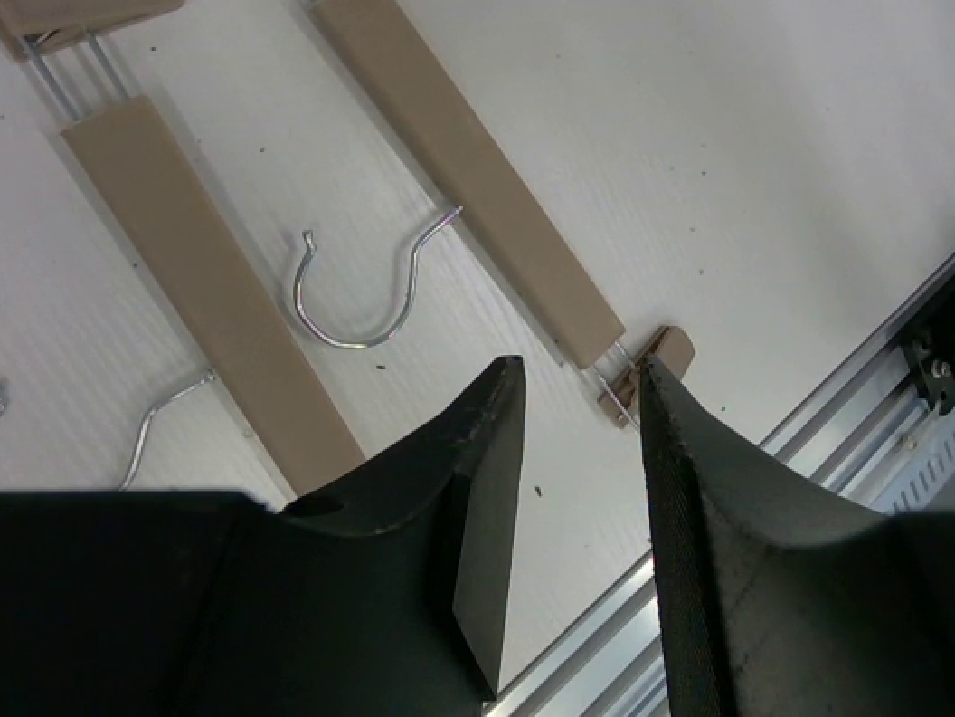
- left or right for the silver hook near (306, 236)
A) right
B) left
- B) left
- Measured only along the gripper's pointing direction, how far away from the fingertips is the silver hook near (306, 236)?
A) 10.4 cm
B) 4.9 cm
- A) 10.4 cm
